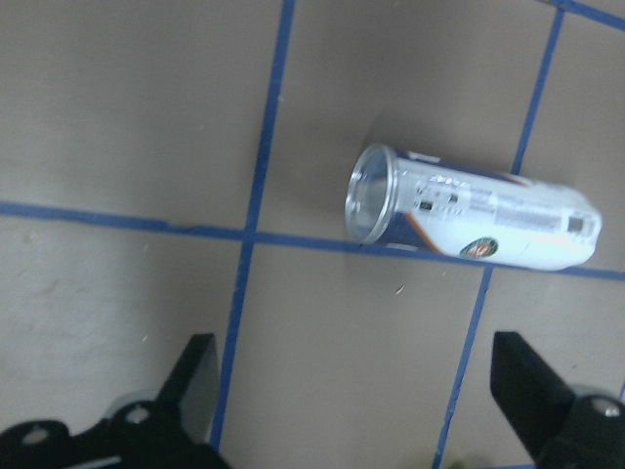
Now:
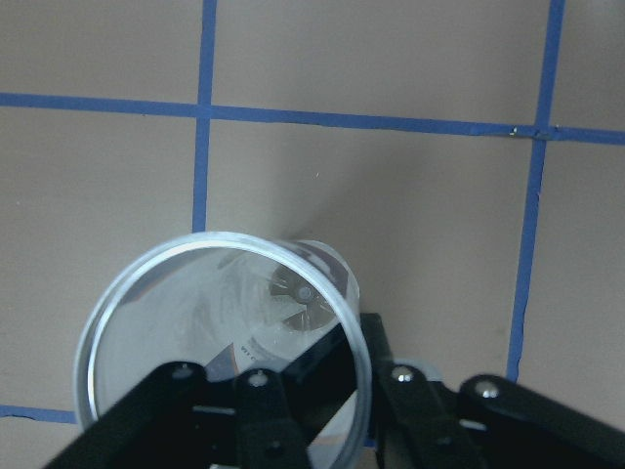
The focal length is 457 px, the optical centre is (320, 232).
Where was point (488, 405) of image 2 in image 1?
on the gripper
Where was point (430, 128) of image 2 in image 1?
out of view
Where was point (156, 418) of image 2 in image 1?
on the gripper
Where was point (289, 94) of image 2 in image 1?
out of view
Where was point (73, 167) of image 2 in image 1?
out of view
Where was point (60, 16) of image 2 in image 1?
out of view
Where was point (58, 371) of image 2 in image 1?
[115, 173]
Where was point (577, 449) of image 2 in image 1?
on the gripper
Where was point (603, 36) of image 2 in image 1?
out of view
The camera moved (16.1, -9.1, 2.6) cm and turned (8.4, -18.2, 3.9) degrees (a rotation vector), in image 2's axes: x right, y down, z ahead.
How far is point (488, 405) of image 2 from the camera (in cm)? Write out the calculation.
In image 1: it moves with the camera, so can't triangulate
Depth ≈ 10.2 cm
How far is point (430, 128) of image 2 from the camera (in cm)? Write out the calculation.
In image 1: out of view, so can't triangulate
Depth ≈ 32.8 cm
